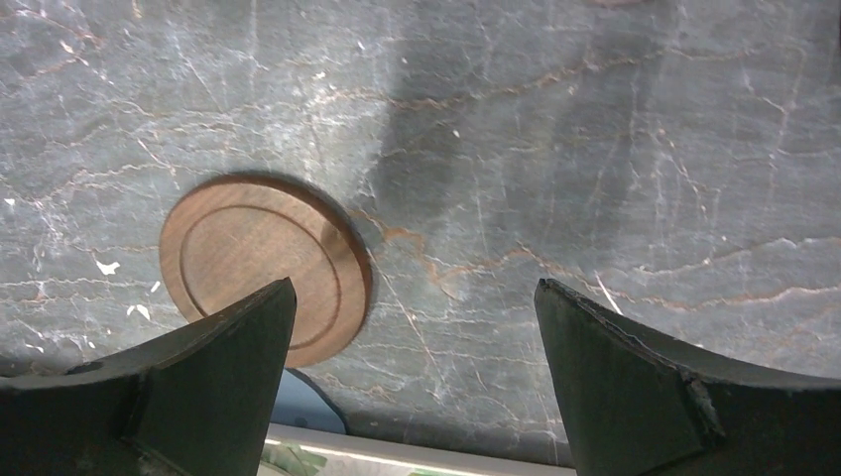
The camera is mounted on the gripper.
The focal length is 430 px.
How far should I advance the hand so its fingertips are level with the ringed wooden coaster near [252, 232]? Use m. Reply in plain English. 0.027 m from the fingertips.
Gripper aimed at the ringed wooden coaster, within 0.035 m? No
